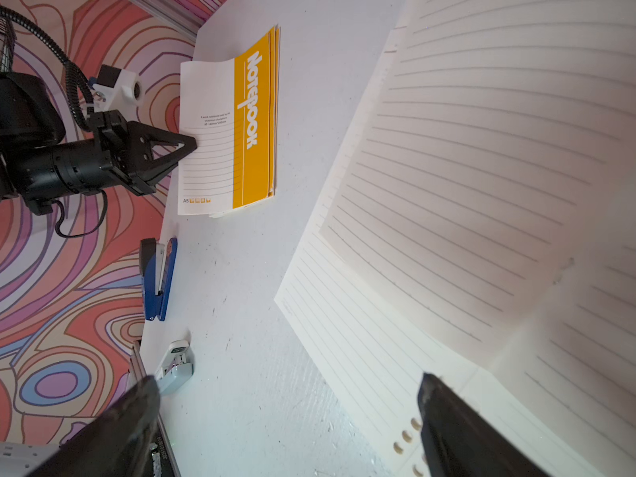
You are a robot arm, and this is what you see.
What's the depth of the surface at x=343, y=82 in this frame, in inches? No need to be exact. Approx. 9 in.
How far into the scene is the surface at x=241, y=177, counting from the camera, in inches? No need to be exact. Approx. 13 in.
Between the surface at x=191, y=454 and the surface at x=371, y=157, which is nearer the lens? The surface at x=371, y=157.
Estimate the true distance between the surface at x=241, y=177 and the surface at x=258, y=226. In inches, please. No need to be exact. Approx. 3 in.
